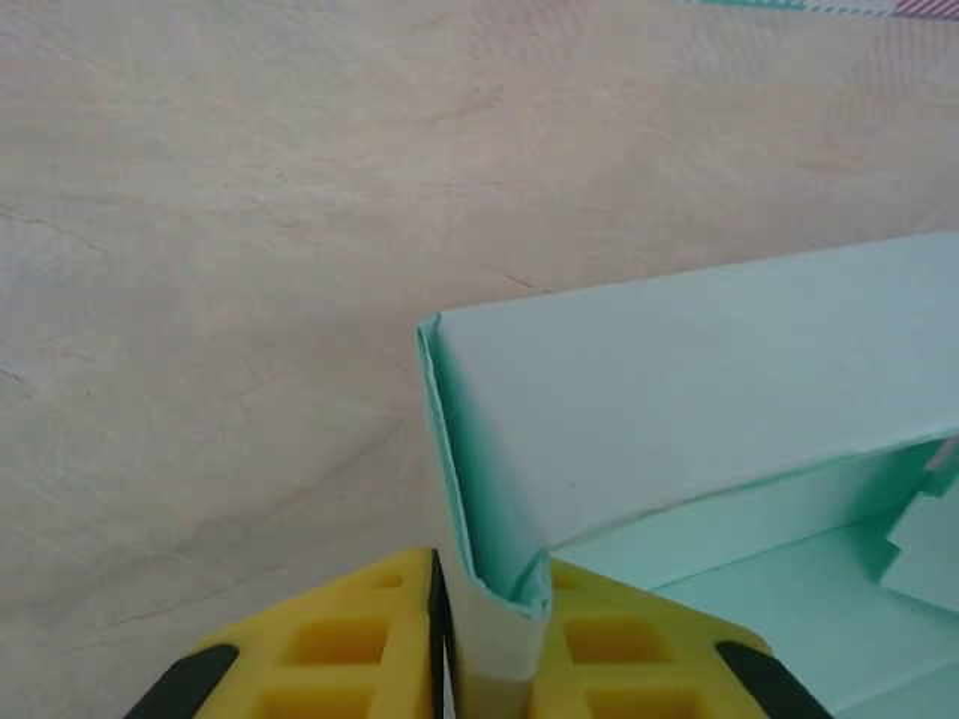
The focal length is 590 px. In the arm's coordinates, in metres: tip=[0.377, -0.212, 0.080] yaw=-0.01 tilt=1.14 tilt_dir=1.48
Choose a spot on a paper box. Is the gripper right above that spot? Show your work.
Paper box: at (705, 382)
Spot straight below the gripper: (476, 584)
Gap right in the picture ≈ 0.021 m
Gap up in the picture ≈ 0.010 m
Picture right, in the arm's axes = (cos(yaw), sin(yaw)) = (cos(-0.01), sin(-0.01)) = (1.000, -0.010)
Picture up, in the arm's axes = (-sin(yaw), cos(yaw)) = (0.010, 1.000)
Move = gap right × picture right + gap up × picture up = 0.021 × (1.000, -0.010) + 0.010 × (0.010, 1.000) = (0.021, 0.010) m
Goal = tip + move = (0.377, -0.212) + (0.021, 0.010) = (0.398, -0.202) m
Distance to move = √(0.021² + 0.010²) = 0.023 m
Lined up (within 0.02 m)? 0.023 ≥ 0.02, so no
